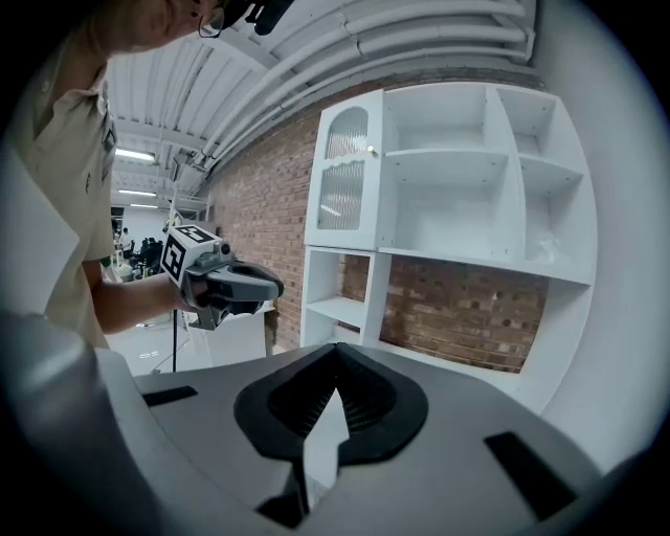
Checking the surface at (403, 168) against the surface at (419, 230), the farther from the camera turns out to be the surface at (419, 230).
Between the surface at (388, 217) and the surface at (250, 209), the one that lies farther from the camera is the surface at (250, 209).
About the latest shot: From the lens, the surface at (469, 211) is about 50.4 cm away.
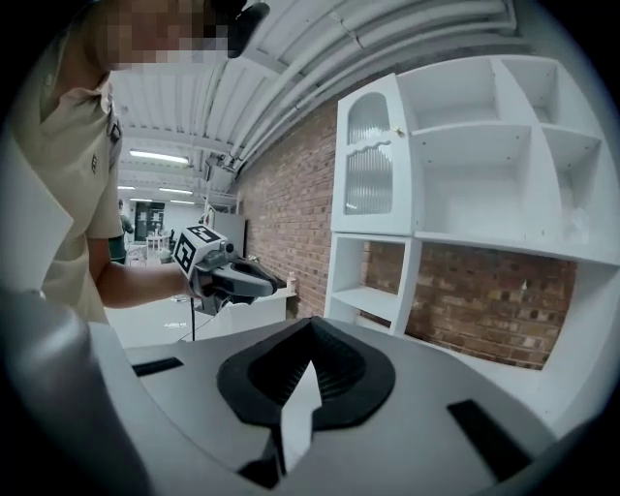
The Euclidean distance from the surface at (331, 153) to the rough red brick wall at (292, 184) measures 52.7 cm.
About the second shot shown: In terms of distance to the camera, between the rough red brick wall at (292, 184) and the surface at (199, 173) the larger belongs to the surface at (199, 173).
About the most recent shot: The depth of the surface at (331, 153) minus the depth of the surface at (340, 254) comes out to 41.8 cm.
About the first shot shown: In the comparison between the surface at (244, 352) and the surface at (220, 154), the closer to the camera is the surface at (244, 352).
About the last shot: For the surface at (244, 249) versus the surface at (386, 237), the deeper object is the surface at (244, 249).
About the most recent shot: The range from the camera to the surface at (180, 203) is 358.9 cm.
